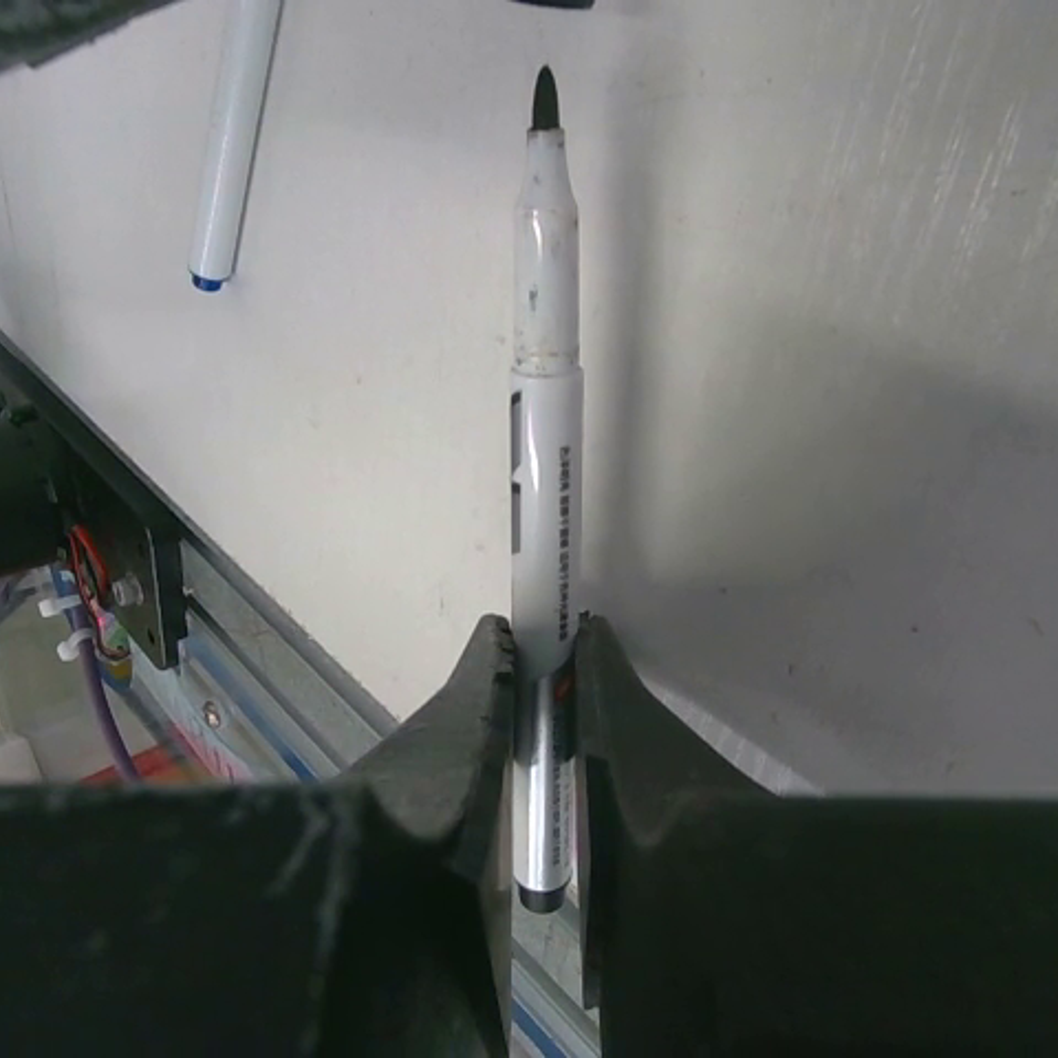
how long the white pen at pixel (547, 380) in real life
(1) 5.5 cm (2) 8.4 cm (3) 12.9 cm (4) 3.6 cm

(3)

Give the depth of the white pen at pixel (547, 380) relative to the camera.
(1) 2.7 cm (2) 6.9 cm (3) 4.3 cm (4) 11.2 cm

(4)

